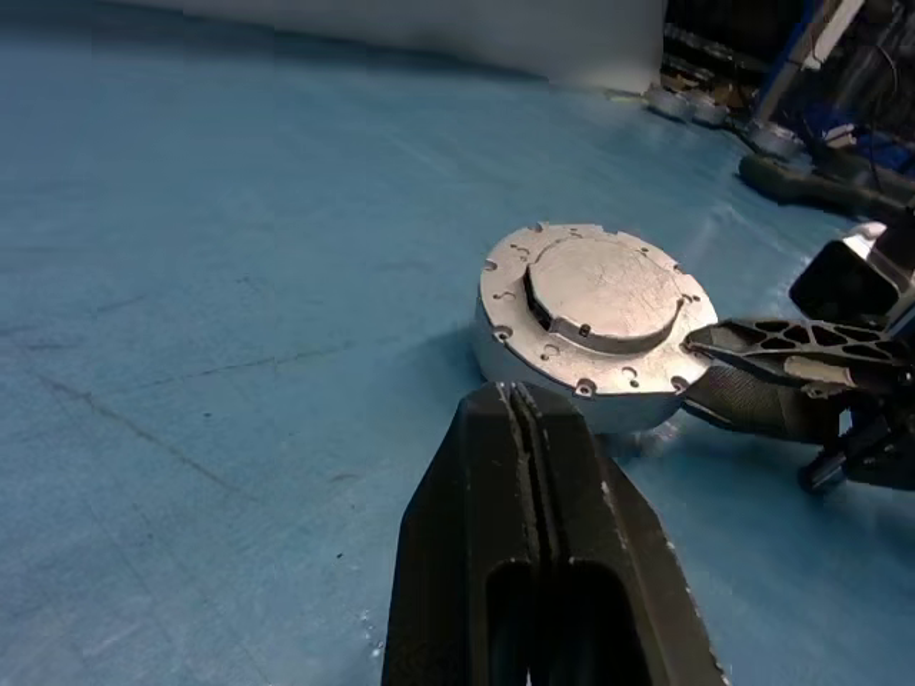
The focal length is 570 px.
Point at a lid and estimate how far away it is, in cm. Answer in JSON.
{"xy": [599, 292], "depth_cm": 20.5}
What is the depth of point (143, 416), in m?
0.165
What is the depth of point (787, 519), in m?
0.213
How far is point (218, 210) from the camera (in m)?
0.264
